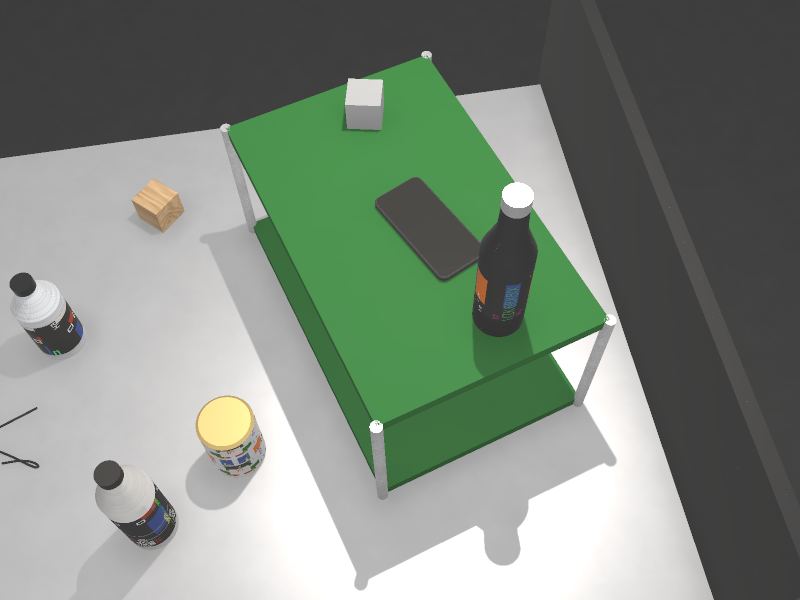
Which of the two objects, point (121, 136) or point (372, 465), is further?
point (121, 136)

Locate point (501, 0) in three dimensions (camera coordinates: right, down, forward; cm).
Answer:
(31.9, -94.0, 277.7)

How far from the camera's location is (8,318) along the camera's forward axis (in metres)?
1.315

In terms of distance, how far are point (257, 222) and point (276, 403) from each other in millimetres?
302

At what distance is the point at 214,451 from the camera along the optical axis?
110.4 cm

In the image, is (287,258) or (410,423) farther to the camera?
(287,258)

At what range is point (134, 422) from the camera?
48.41 inches

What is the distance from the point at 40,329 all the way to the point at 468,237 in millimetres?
595

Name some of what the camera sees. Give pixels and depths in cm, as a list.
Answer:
- bottle [506, 265]: 89.5 cm

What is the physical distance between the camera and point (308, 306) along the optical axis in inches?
51.16

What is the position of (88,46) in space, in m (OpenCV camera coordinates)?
(-0.950, -0.773, 2.700)

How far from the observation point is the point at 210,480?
1186 mm

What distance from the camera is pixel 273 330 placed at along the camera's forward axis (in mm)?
1299

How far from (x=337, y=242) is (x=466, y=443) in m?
0.328

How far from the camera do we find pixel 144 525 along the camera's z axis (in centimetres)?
106.0

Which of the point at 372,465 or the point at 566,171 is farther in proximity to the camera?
the point at 566,171

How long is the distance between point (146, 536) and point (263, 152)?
0.508 metres

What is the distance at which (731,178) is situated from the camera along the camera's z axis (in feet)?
7.928
